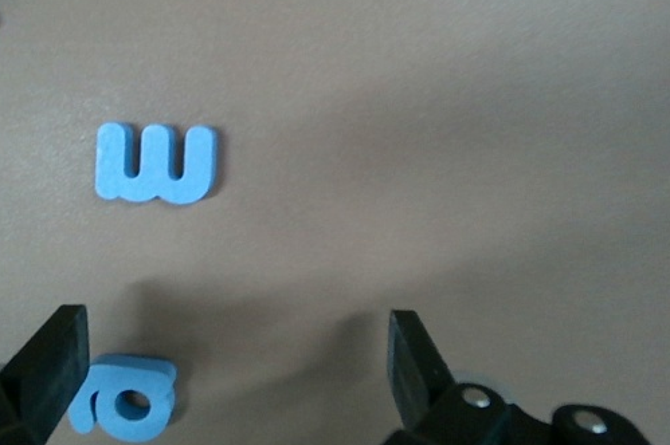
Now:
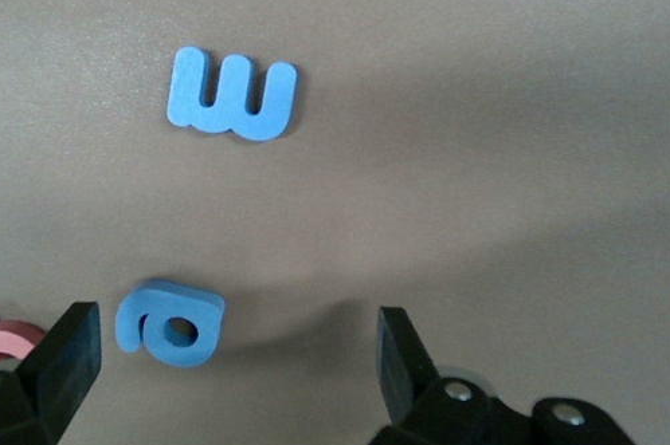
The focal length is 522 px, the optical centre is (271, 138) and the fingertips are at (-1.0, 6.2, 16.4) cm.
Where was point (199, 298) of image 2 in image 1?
[148, 367]
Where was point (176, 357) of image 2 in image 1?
[131, 432]
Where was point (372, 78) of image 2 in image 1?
[289, 127]
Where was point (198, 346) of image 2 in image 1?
[151, 417]
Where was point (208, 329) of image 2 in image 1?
[160, 398]
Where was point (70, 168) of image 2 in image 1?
[11, 253]
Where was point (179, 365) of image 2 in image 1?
[135, 440]
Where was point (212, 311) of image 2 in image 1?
[162, 379]
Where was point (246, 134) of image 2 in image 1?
[173, 199]
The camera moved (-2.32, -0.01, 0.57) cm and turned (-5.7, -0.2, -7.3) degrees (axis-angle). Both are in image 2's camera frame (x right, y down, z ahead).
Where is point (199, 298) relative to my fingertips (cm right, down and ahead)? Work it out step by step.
Match in image 1: (148, 367)
Lens distortion: small
With the camera's turn undone = (148, 367) rotated by (5.7, 0.2, 7.3) degrees = (130, 291)
Parallax in x = 130 - 199 = -69 px
Pixels from centre = 130 - 271 = -141 px
Depth = (focal length * move right - pixels from centre * move ahead) / parallax = (522 * (-2.32) - (-141) * 0.57) / (-69) = (-1211.04 - (-80.37)) / (-69) = -1130.67 / (-69) = 16.4 cm
Right of the camera = (x - centre x) * depth / focal length = (199 - 271) * 16.4 / 522 = -2.3 cm
Down from the camera = (y - centre y) * depth / focal length = (298 - 138) * 16.4 / 522 = 5.0 cm
From the fingertips = (right, down, depth) - fingertips = (-2.3, 5.0, 16.4) - (-1.0, 6.2, 16.4) = (-1.3, -1.2, 0.0) cm
Is that point where the fingertips would close? maybe
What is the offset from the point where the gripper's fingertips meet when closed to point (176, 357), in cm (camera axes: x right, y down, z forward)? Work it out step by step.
Match in image 1: (131, 432)
Lens distortion: small
With the camera's turn undone = (131, 432) rotated by (5.7, 0.2, 7.3) degrees = (108, 348)
Parallax in x = 108 - 176 = -68 px
Pixels from centre = 108 - 271 = -163 px
Depth = (focal length * move right - pixels from centre * move ahead) / parallax = (522 * (-2.32) - (-163) * 0.57) / (-68) = (-1211.04 - (-92.91)) / (-68) = -1118.13 / (-68) = 16.4 cm
Right of the camera = (x - centre x) * depth / focal length = (176 - 271) * 16.4 / 522 = -3.0 cm
Down from the camera = (y - centre y) * depth / focal length = (357 - 138) * 16.4 / 522 = 6.9 cm
From the fingertips = (right, down, depth) - fingertips = (-3.0, 6.9, 16.4) - (-1.0, 6.2, 16.4) = (-2.0, 0.7, 0.0) cm
Is that point where the fingertips would close? yes
